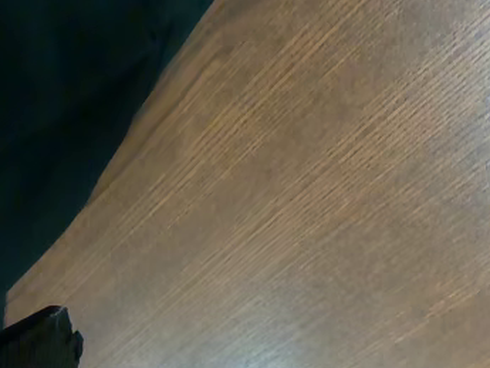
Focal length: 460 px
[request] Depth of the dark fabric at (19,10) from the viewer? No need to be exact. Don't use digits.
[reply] Two hundred ten millimetres
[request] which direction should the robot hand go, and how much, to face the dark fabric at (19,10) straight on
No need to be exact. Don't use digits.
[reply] One hundred twenty-four millimetres left; forty-eight millimetres up
